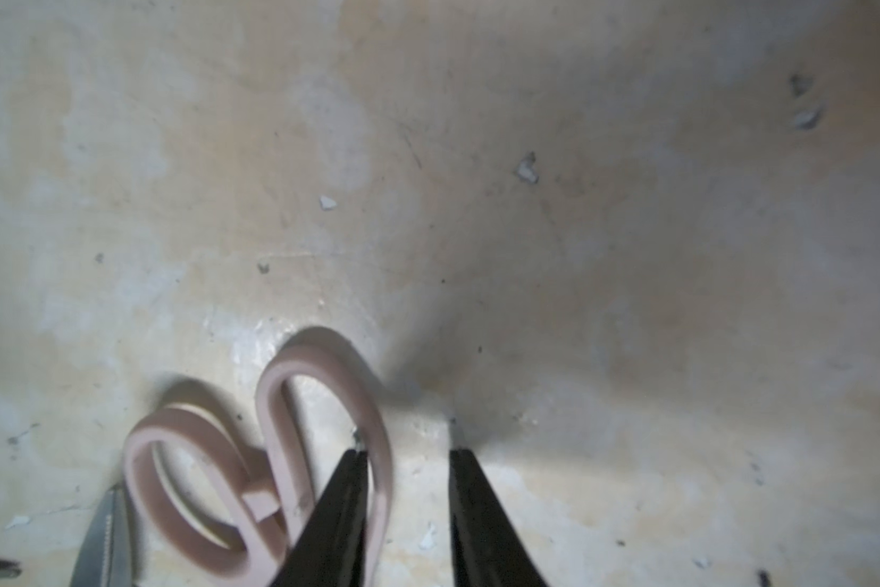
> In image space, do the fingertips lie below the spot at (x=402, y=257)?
yes
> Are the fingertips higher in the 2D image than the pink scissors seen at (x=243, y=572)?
yes
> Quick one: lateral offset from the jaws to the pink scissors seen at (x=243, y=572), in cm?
left by 4.8
